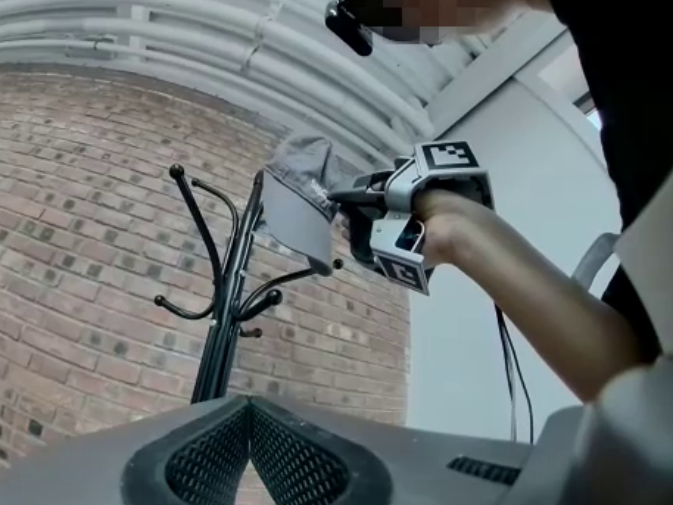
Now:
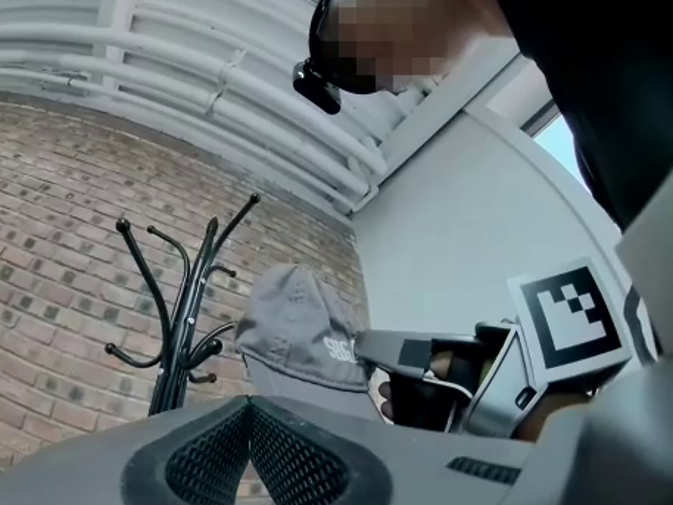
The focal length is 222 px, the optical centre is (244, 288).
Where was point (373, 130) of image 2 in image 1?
[418, 90]
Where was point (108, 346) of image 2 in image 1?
[157, 298]
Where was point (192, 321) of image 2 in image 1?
[243, 274]
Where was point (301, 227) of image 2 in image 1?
hidden
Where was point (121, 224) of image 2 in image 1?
[175, 169]
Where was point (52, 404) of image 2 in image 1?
[96, 358]
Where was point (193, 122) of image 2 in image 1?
[228, 79]
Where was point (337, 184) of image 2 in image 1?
[381, 145]
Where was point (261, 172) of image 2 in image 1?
[300, 130]
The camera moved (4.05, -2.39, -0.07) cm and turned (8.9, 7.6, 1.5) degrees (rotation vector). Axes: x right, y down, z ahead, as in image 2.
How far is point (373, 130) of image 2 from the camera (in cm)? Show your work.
Same point in image 1: (418, 90)
Lens distortion: too large to triangulate
Depth by eye ~ 122.3 cm
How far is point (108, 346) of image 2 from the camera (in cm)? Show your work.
Same point in image 1: (157, 298)
Lens distortion: too large to triangulate
Depth by eye ~ 37.1 cm
